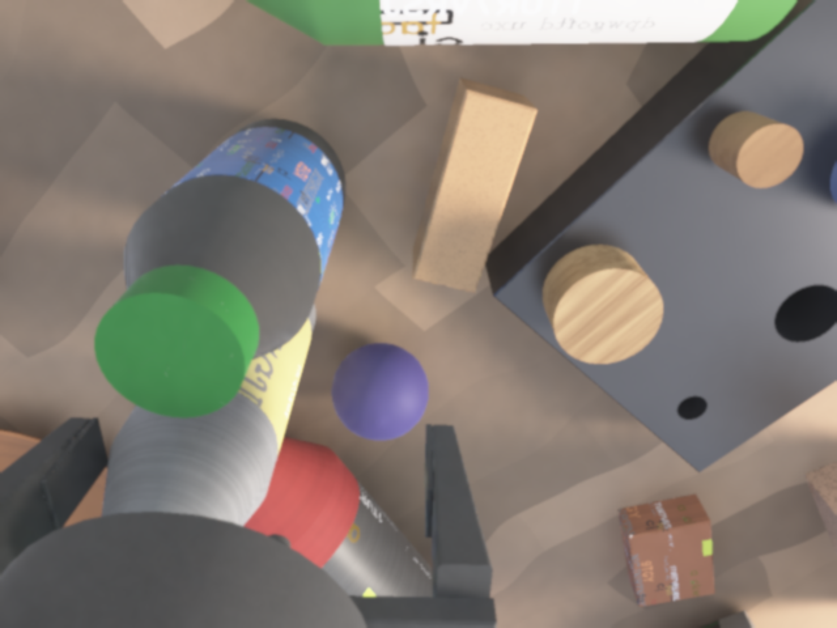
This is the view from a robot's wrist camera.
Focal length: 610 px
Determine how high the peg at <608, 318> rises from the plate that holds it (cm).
2
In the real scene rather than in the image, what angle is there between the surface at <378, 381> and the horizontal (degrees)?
47
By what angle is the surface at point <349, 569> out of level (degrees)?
46
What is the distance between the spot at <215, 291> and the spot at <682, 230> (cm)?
15
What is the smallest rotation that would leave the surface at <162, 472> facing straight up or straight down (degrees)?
72
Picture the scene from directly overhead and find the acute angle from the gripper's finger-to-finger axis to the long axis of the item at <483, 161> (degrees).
77
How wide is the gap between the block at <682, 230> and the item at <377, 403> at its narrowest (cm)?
5
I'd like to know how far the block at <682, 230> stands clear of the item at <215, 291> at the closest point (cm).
6
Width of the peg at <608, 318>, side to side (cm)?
4
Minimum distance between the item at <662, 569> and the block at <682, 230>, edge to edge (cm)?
5
